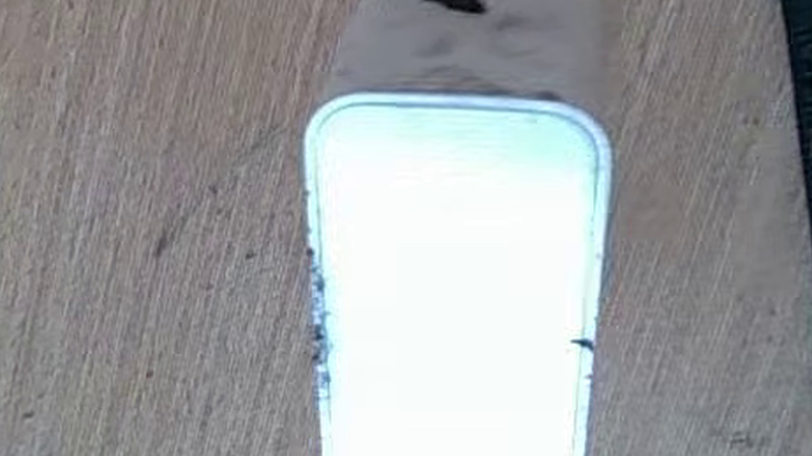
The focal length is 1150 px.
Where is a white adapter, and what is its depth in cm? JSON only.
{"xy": [460, 154], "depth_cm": 10.2}
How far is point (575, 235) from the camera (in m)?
0.10
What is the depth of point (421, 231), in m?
0.11
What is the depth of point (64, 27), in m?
0.17
